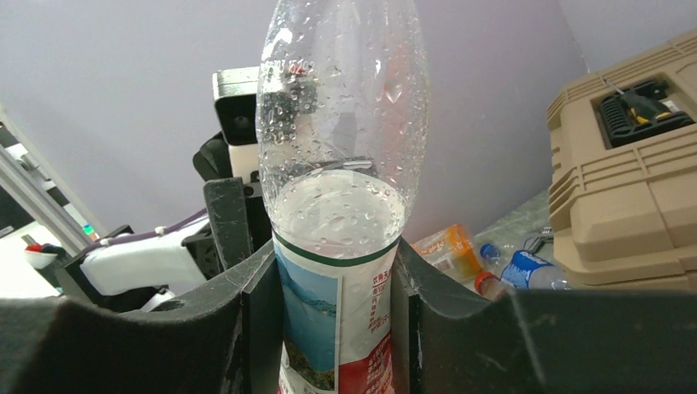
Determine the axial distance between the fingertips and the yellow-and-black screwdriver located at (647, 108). Around 22.8 cm forward.
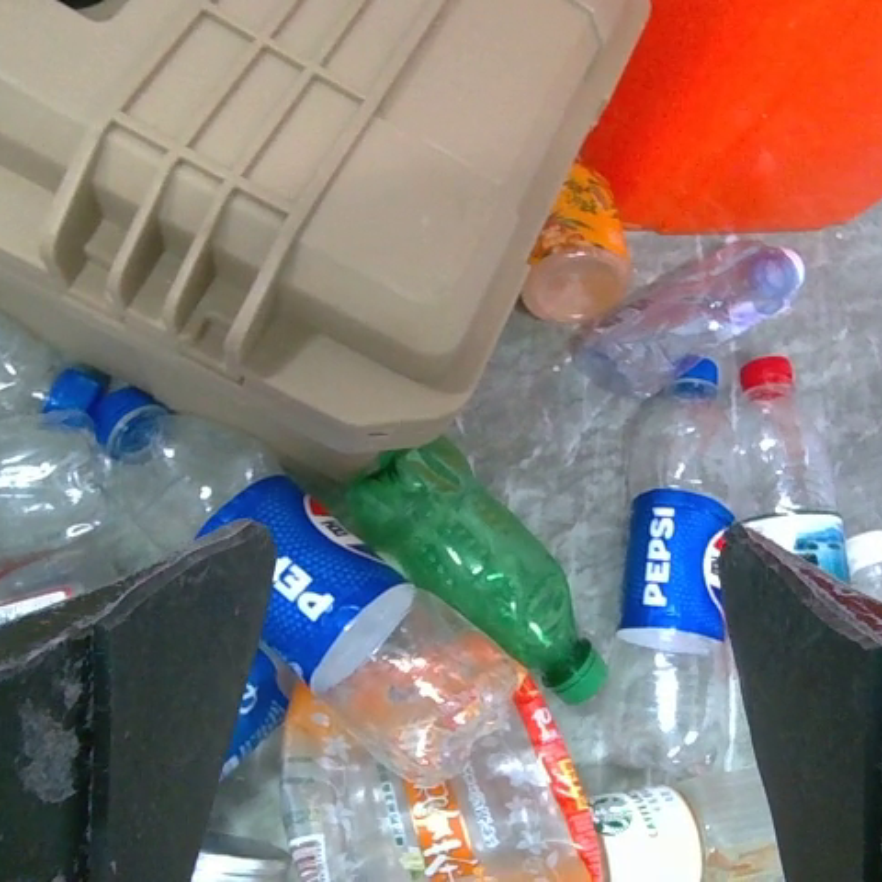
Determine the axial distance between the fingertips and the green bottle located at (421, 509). Around 12.9 cm forward.
